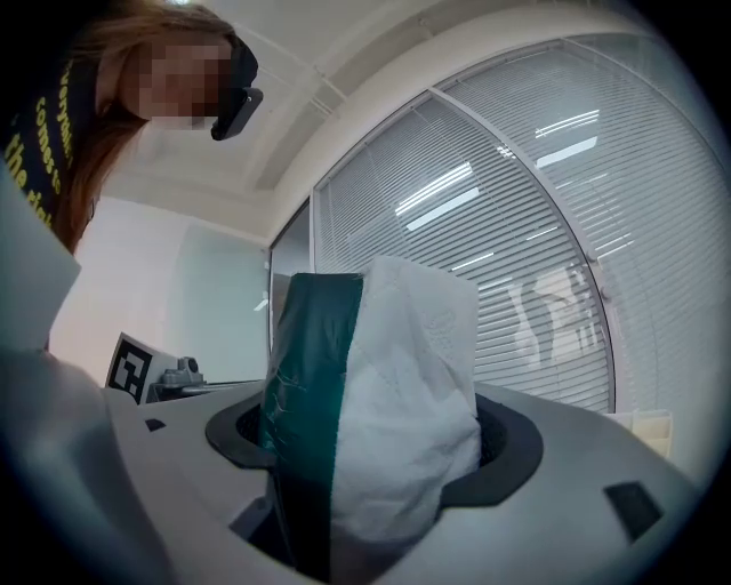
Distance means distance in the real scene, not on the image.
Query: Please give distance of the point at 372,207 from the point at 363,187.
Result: The Euclidean distance from the point at 372,207 to the point at 363,187 measures 17.9 cm.
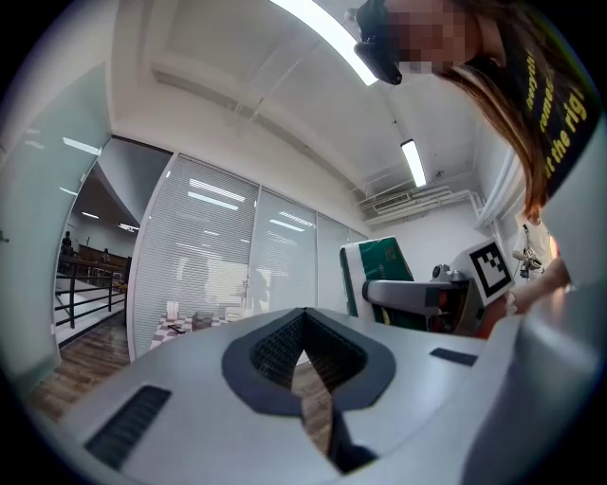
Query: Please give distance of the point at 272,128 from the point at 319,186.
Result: The Euclidean distance from the point at 272,128 to the point at 319,186 measures 137.0 cm.
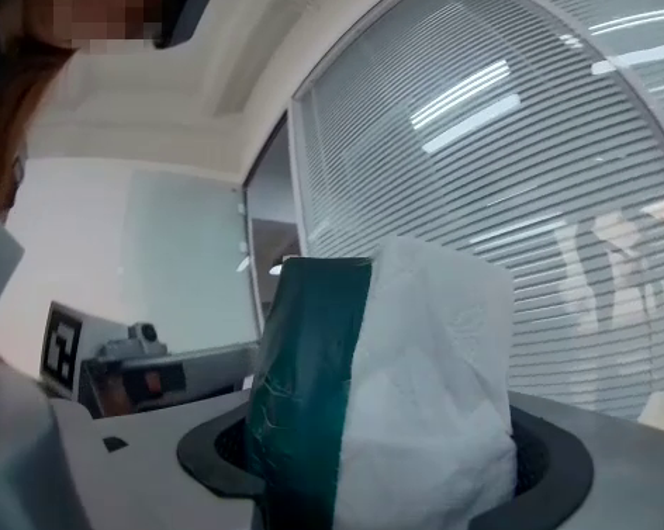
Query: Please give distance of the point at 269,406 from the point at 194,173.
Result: The Euclidean distance from the point at 269,406 to the point at 194,173 measures 197.3 cm.
